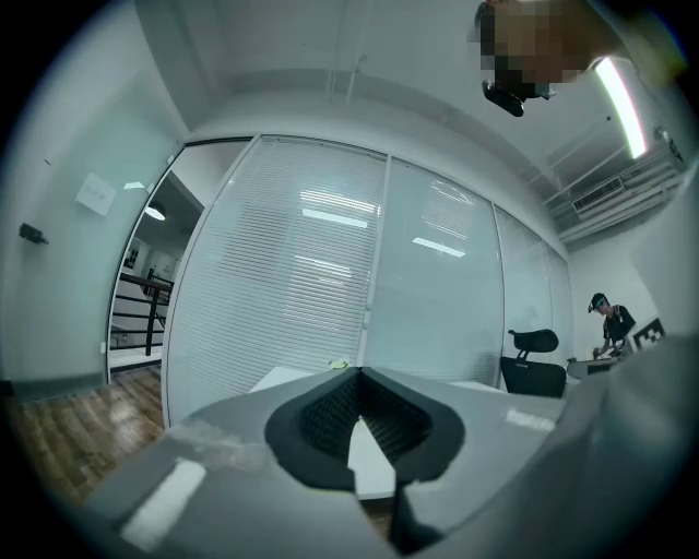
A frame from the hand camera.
Work out how far point (441, 217) is from the camera's viewpoint. (Unit: millimeters) A rough figure will do. Answer in a sentence.

Its depth is about 1014 millimetres.

Point (306, 143) closer than point (248, 381)? Write 1 for yes and 0 for no.

0

What distance is point (217, 395) from the camera at? (Unit: millimeters) A rough figure will do. Answer in a sentence.

It's about 590 millimetres away.

Depth to point (436, 272), please. (Unit: millimeters) A rough figure will do. Tell me briefly.

Close to 919 millimetres.

Need depth of point (428, 333) from the camera. (Unit: millimeters) A rough figure will do. Tell me briefly.

841 millimetres or so.

what depth is point (299, 199) at
(Unit: millimeters) A rough figure will do. Tell me briefly.

Estimated at 887 millimetres.

